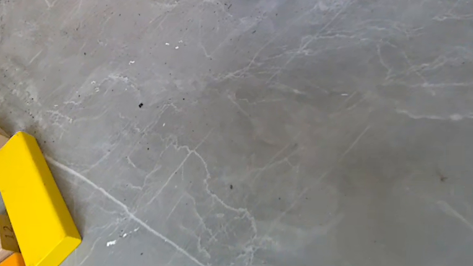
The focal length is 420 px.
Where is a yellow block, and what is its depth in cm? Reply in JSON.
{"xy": [46, 232], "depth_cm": 25.0}
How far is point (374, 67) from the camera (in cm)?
22.8
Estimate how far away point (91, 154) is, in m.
0.28
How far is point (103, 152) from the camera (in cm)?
28.0
